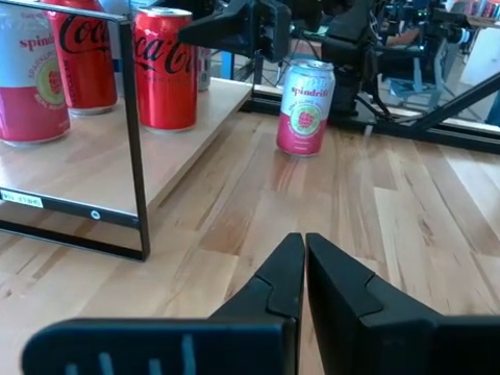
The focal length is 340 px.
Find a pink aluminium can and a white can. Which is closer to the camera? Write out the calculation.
Pink aluminium can: pixel (310, 78), depth ≈ 41.7 cm
White can: pixel (5, 34), depth ≈ 26.8 cm
Comparison: 26.8 < 41.7
Answer: white can
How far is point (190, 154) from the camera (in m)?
0.349
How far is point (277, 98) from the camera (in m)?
0.640
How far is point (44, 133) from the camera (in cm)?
31.7
